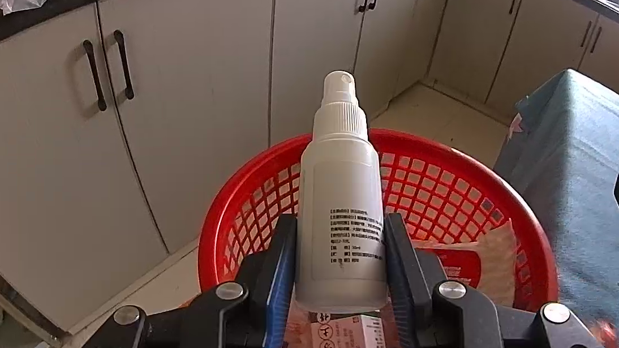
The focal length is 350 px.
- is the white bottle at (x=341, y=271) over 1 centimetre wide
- yes
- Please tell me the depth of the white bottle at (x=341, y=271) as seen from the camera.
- That's 9.5 centimetres.
